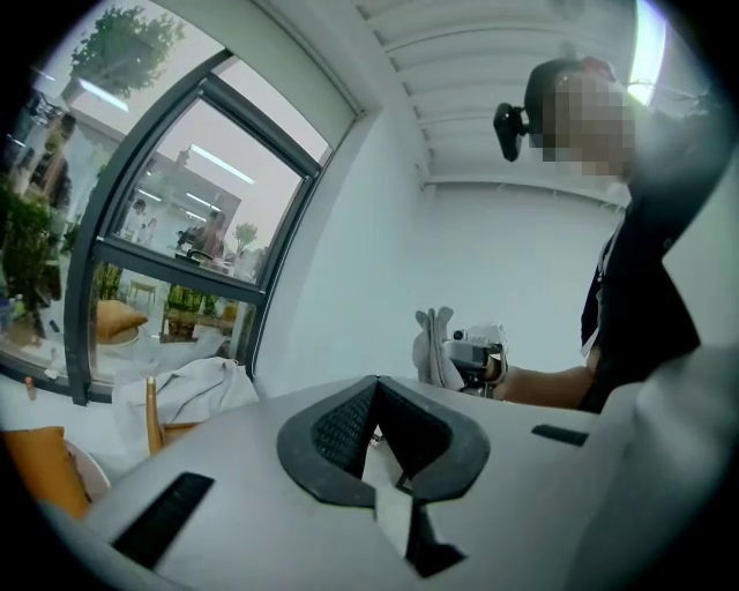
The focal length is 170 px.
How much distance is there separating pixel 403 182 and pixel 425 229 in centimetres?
51.9

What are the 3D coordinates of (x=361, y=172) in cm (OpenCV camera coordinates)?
(-6.3, -73.2, 93.0)

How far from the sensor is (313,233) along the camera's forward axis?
0.837 metres

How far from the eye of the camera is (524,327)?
1095mm

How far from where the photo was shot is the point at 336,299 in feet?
3.218

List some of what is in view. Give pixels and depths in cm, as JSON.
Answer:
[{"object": "cloth", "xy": [435, 344], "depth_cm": 17.7}]

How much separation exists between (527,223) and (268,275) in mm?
2088

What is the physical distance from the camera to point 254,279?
84.9cm

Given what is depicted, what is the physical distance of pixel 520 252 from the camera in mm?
1222

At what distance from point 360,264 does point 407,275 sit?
0.695m

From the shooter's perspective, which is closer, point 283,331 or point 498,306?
point 283,331

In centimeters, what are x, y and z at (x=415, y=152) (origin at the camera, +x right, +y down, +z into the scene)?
(41.2, -136.1, 139.3)

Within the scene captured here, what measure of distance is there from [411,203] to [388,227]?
53.2cm

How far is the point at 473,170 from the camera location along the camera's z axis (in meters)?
1.514

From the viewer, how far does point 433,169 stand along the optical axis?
1704 mm

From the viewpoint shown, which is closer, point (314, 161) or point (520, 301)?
point (314, 161)

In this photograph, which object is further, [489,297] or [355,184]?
[489,297]

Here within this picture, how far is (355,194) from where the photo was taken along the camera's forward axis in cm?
92.5
